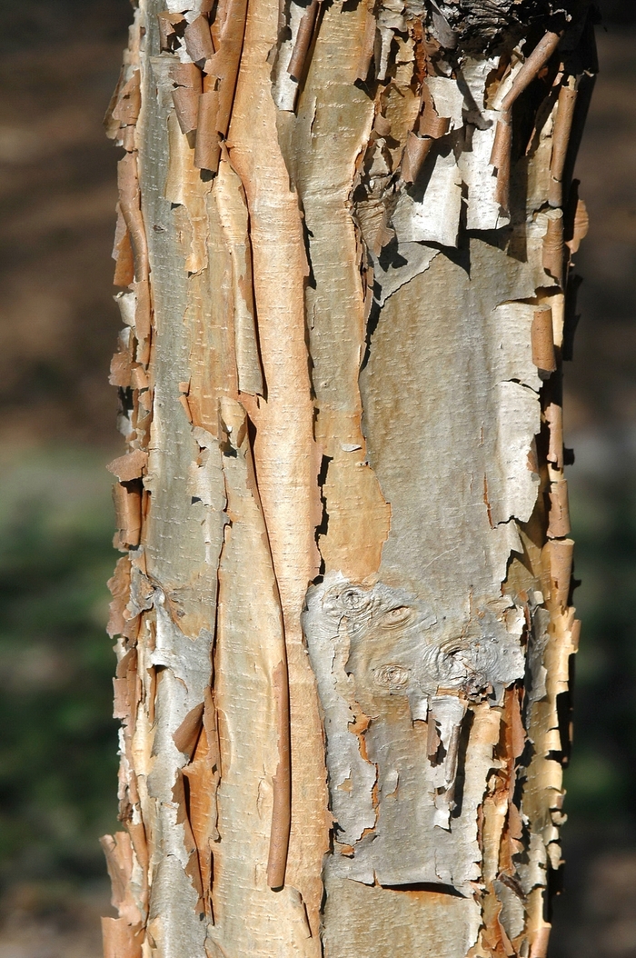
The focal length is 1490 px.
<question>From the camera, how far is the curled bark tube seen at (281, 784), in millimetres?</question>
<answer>564 mm.</answer>
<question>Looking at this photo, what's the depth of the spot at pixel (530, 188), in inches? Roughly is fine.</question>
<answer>22 in.</answer>
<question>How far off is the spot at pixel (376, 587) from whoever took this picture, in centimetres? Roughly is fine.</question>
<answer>56 cm.</answer>
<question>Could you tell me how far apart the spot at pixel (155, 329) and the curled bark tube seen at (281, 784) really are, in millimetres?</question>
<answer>179 mm.</answer>
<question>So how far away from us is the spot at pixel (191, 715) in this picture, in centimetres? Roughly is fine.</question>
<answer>58 cm.</answer>
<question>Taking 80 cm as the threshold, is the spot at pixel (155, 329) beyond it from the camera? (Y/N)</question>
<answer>N.</answer>
